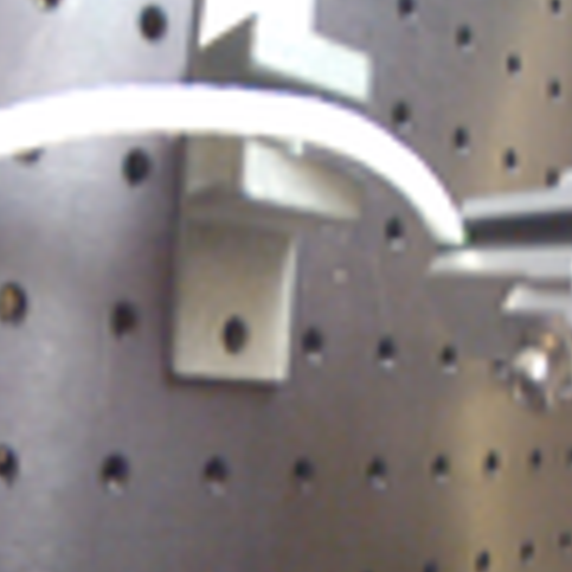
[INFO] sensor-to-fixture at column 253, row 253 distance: 153mm
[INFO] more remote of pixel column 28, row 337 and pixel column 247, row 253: Pixel column 247, row 253
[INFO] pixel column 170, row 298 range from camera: 145mm
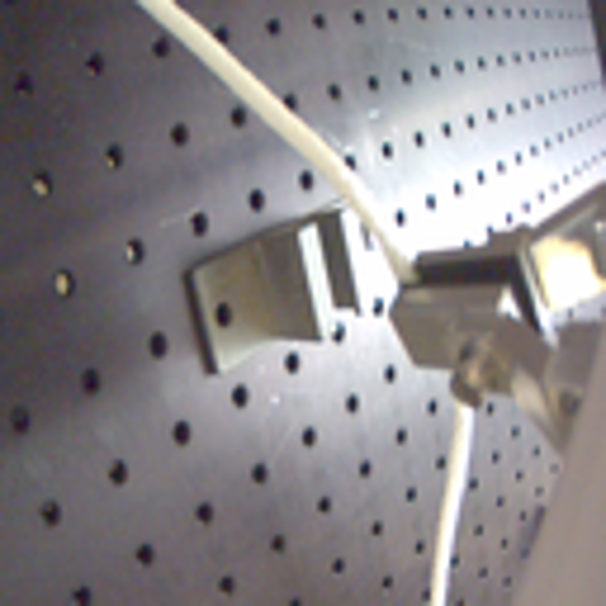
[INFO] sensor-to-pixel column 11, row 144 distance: 130mm
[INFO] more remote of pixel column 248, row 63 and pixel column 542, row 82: Pixel column 542, row 82
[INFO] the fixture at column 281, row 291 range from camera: 174mm
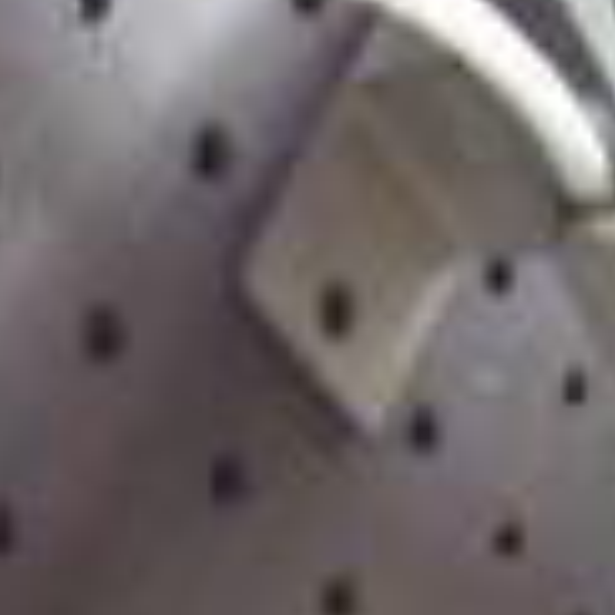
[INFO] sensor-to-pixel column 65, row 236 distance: 136mm
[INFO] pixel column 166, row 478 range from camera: 145mm
